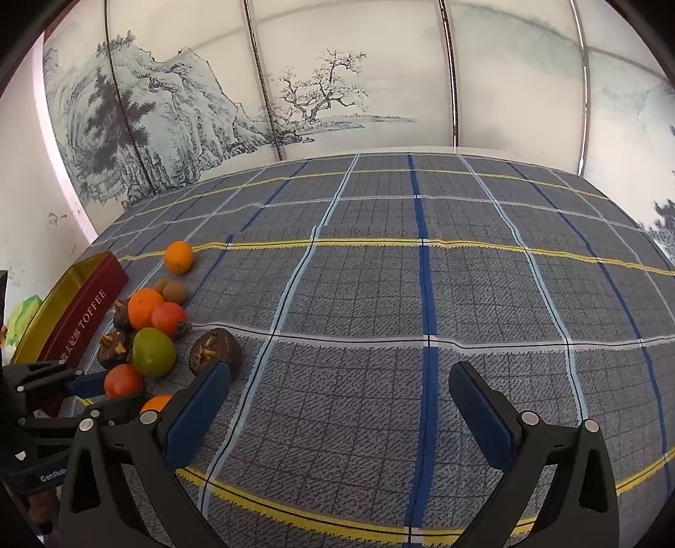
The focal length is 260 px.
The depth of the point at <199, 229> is 34.1 centimetres.
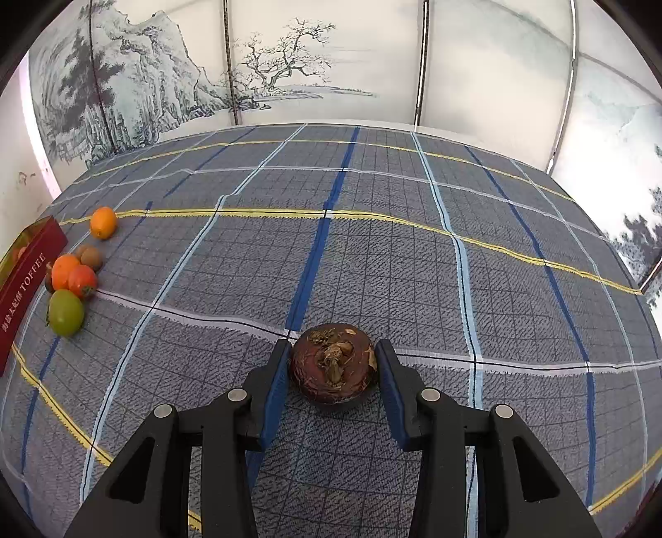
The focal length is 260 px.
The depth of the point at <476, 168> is 31.1 centimetres.
